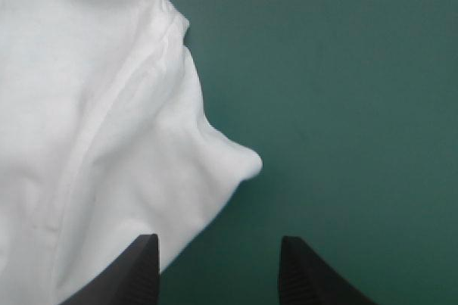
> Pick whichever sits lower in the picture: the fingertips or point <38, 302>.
Point <38, 302>
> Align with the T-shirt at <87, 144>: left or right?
Left
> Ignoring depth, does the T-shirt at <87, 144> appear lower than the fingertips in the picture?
No
